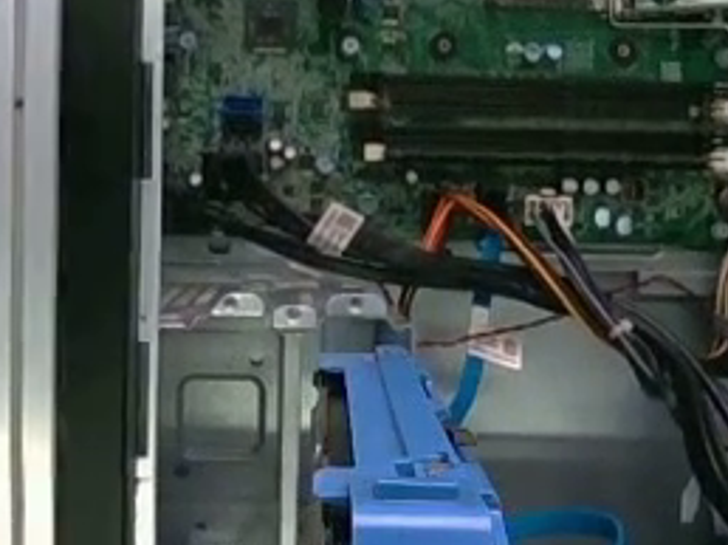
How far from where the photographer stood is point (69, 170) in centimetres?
29.7

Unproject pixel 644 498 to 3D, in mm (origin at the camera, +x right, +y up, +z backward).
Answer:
(122, -98, -496)

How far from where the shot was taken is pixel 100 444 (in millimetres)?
303

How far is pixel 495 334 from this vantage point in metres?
0.422

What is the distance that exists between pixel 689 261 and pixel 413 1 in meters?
0.160

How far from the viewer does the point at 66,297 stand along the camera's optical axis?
300mm

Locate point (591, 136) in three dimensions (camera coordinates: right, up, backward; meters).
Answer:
(0.092, 0.055, -0.458)

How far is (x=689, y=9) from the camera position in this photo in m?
0.454

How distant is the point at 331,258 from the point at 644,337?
0.391 feet

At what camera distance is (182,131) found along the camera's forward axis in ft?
1.474

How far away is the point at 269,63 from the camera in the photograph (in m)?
0.453

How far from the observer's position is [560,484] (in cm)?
49.4

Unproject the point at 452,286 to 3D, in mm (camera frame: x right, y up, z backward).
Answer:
(32, -5, -411)

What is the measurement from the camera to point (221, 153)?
0.441 m

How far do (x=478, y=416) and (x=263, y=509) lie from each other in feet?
0.328

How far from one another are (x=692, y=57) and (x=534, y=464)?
0.185 metres
